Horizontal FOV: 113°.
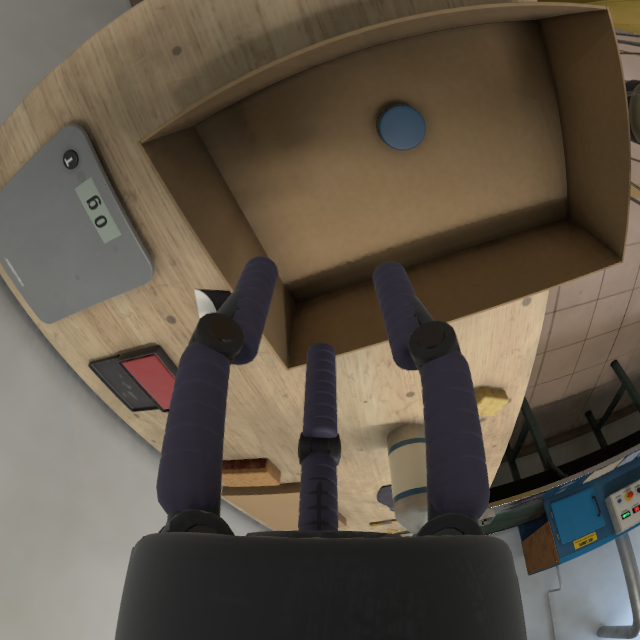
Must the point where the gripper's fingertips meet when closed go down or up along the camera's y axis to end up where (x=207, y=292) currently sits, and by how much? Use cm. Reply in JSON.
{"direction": "up", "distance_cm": 2.6}

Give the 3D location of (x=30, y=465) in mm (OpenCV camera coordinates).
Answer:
(-389, 196, 280)

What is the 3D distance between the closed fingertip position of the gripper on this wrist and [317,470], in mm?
59

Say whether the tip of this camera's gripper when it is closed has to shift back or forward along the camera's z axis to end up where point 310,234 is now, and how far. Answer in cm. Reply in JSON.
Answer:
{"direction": "forward", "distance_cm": 13.4}

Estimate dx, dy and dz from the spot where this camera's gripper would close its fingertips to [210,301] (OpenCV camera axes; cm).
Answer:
(-10.9, -1.8, 17.4)

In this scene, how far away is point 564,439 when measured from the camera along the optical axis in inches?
88.56

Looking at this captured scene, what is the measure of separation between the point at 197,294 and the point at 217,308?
0.090ft

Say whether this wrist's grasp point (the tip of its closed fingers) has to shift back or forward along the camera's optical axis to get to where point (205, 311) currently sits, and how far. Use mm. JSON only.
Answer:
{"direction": "forward", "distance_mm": 187}

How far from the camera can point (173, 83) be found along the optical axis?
0.595 ft

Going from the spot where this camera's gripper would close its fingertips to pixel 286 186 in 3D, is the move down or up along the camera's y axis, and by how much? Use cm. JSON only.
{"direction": "up", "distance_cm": 10.3}

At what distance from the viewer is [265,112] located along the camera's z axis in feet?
0.66

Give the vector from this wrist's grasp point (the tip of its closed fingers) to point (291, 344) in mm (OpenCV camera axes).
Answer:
(-25, 21, 137)

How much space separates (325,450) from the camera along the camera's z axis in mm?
118

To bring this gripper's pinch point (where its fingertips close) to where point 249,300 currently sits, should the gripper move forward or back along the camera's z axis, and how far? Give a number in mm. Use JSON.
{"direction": "back", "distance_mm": 29}

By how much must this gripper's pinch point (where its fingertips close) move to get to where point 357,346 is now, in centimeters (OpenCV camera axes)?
(2.6, 2.0, 10.4)

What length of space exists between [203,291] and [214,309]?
0.02 metres

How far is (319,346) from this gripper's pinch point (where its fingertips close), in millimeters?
24

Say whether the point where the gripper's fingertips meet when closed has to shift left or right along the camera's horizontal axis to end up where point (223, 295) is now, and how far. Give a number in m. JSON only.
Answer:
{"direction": "left", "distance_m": 0.094}

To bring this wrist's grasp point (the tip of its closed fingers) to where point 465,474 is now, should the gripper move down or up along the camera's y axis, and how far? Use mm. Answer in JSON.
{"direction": "down", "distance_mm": 32}

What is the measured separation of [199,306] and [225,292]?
37 mm
